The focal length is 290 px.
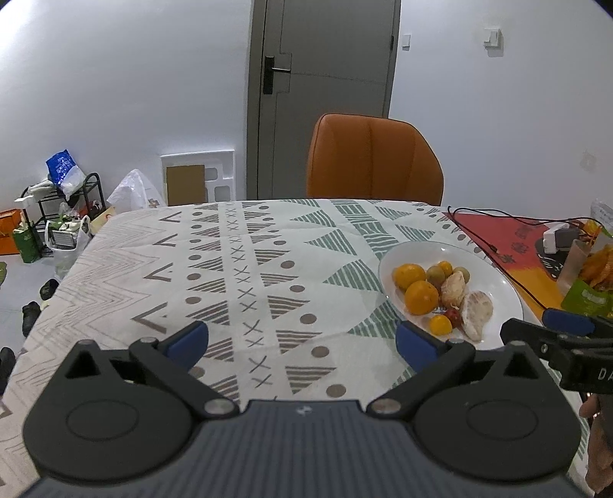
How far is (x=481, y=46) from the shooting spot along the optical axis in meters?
0.775

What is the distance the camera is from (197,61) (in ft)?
4.140

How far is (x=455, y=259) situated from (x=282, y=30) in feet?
5.223

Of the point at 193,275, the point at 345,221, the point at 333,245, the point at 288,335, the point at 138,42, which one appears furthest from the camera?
the point at 138,42

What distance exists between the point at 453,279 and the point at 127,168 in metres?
1.847

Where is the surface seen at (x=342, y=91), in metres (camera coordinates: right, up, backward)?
(0.235, 1.004, -1.529)

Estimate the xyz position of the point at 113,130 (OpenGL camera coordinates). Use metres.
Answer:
(-1.170, 0.774, -1.342)

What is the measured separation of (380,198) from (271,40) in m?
1.192

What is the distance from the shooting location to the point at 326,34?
4.273 ft

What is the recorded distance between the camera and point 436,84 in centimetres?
114.3

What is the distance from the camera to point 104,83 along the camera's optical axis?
1.157m

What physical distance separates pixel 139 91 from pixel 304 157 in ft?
3.711

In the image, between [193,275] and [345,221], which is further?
[345,221]

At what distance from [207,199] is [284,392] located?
1.655 m

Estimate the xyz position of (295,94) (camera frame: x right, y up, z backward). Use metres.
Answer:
(-0.047, 0.956, -1.494)

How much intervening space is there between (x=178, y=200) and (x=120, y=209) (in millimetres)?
383

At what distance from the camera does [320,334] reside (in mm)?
298

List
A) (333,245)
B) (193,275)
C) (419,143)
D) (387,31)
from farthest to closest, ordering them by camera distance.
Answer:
(387,31), (419,143), (333,245), (193,275)

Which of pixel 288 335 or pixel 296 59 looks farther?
pixel 296 59

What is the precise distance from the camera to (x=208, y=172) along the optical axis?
163.0 centimetres

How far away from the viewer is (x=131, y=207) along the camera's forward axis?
1.408 meters

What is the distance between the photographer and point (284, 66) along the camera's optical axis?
1.383m
